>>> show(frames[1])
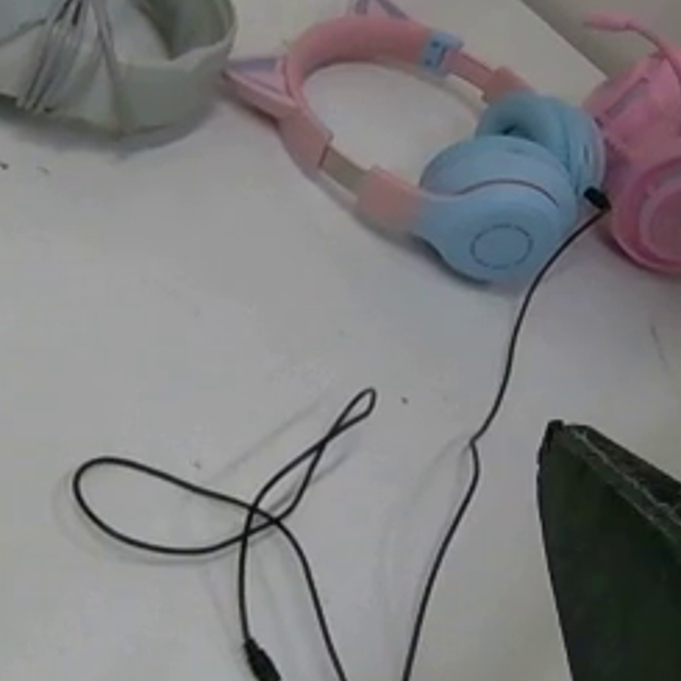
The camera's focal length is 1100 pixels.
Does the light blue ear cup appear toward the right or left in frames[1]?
Right.
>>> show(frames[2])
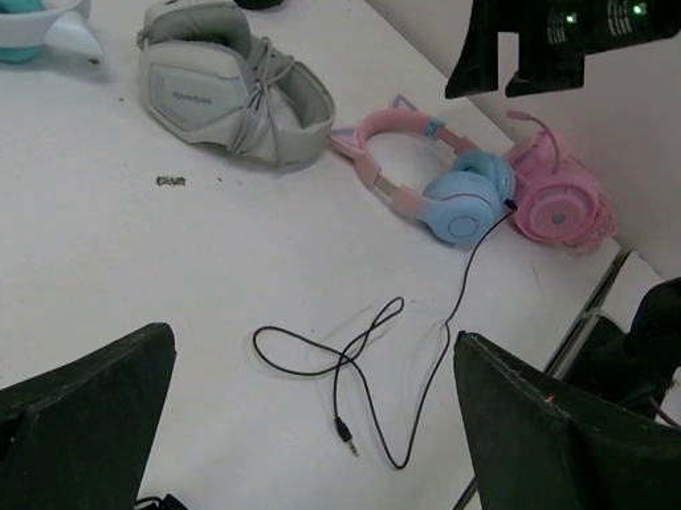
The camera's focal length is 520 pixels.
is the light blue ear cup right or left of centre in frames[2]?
Right.
